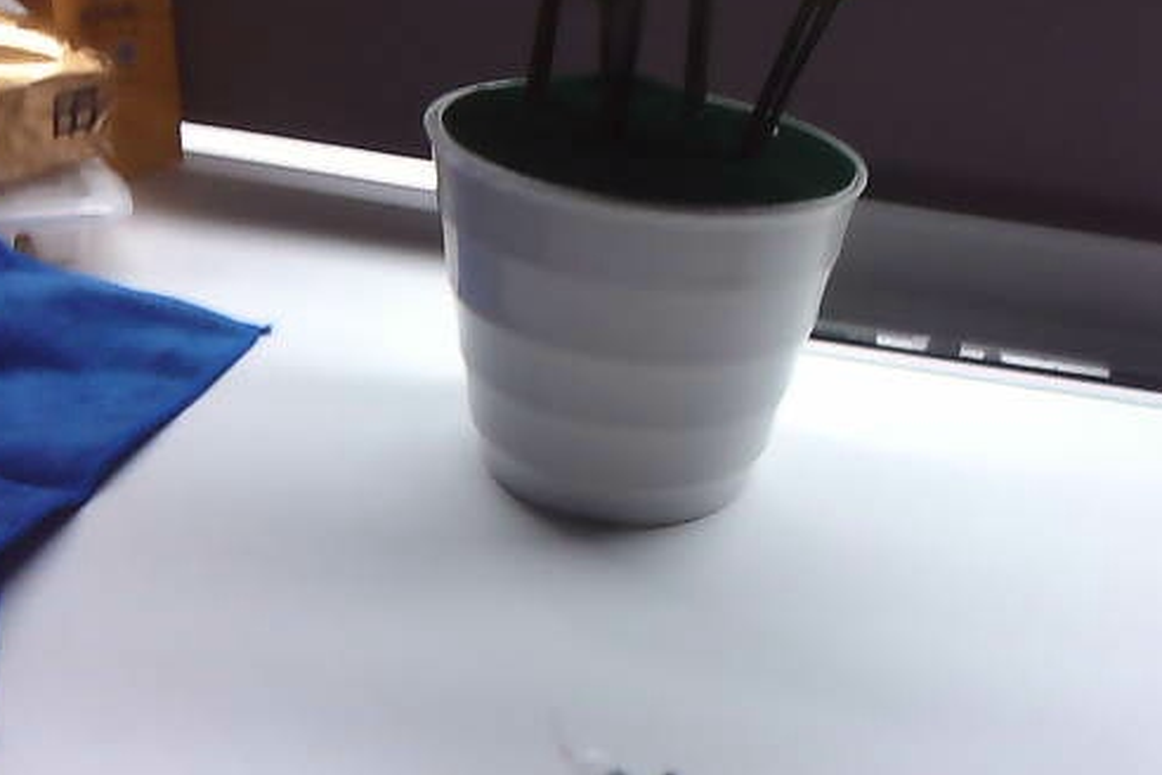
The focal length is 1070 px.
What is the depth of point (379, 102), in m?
0.67
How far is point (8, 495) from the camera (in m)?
0.35
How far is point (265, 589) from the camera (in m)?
0.34
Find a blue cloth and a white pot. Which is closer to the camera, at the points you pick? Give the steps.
Blue cloth: at (86, 362), depth ≈ 43.8 cm
White pot: at (631, 331), depth ≈ 35.0 cm
Comparison: 35.0 < 43.8
Answer: white pot
